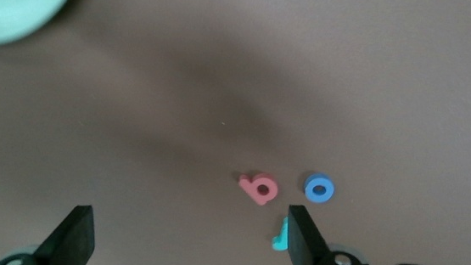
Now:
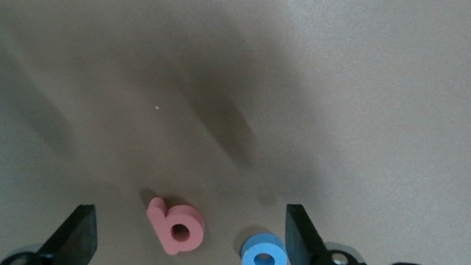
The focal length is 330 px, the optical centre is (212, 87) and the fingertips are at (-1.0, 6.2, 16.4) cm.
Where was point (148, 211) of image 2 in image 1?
[240, 183]
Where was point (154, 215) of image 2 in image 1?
[244, 184]
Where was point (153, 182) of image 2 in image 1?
[236, 166]
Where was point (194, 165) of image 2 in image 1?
[256, 147]
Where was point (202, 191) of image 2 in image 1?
[267, 161]
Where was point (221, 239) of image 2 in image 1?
[288, 185]
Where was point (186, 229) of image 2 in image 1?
[266, 186]
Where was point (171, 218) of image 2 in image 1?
[254, 183]
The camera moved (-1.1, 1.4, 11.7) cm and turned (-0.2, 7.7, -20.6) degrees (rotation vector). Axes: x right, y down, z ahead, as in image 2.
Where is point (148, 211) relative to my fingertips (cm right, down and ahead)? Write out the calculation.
Match in image 1: (240, 183)
Lens distortion: small
With the camera's turn undone = (240, 183) rotated by (0.2, -7.7, 20.6) degrees = (161, 178)
Shift in y = 178 - 211 = -33 px
Pixels from centre = 178 - 87 = 91 px
Depth = (focal length · move down - pixels from centre · move ahead) / shift = (330 · 1.4 - 91 · 11.7) / (-33) = (462 - 1064.7) / (-33) = -602.7 / (-33) = 18.3 cm
Right of the camera = (x - centre x) · depth / focal length = (148 - 212) · 18.3 / 330 = -3.5 cm
Down from the camera = (y - centre y) · depth / focal length = (211 - 87) · 18.3 / 330 = 6.9 cm
From the fingertips = (right, down, depth) - fingertips = (-3.5, 6.9, 18.3) - (-1.0, 6.2, 16.4) = (-2.5, 0.7, 1.9) cm
Is that point where the fingertips would close? no
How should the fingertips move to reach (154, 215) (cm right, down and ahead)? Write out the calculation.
Match in image 1: (244, 184)
Lens distortion: small
With the camera's turn undone = (244, 184) rotated by (0.2, -7.7, 20.6) degrees = (164, 180)
Shift in y = 180 - 215 = -35 px
Pixels from centre = 180 - 87 = 93 px
Depth = (focal length · move down - pixels from centre · move ahead) / shift = (330 · 1.4 - 93 · 11.7) / (-35) = (462 - 1088.1) / (-35) = -626.1 / (-35) = 17.9 cm
Right of the camera = (x - centre x) · depth / focal length = (154 - 212) · 17.9 / 330 = -3.1 cm
Down from the camera = (y - centre y) · depth / focal length = (215 - 87) · 17.9 / 330 = 6.9 cm
From the fingertips = (right, down, depth) - fingertips = (-3.1, 6.9, 17.9) - (-1.0, 6.2, 16.4) = (-2.1, 0.7, 1.5) cm
Is that point where the fingertips would close? maybe
